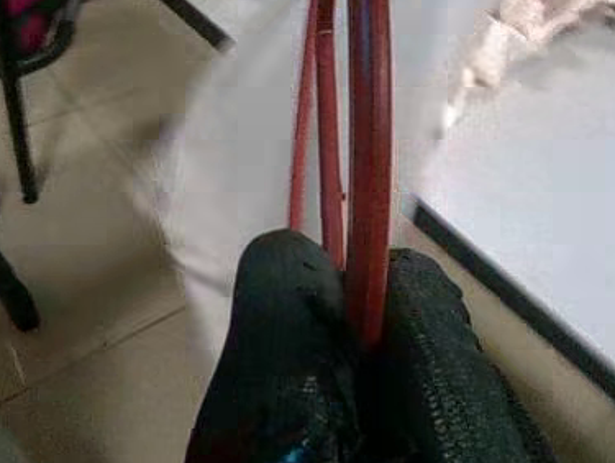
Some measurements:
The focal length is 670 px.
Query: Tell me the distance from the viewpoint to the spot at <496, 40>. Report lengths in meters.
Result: ~0.421 meters
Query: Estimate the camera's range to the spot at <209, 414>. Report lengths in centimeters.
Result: ~6.4 centimeters
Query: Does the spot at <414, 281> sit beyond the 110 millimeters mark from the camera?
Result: nope
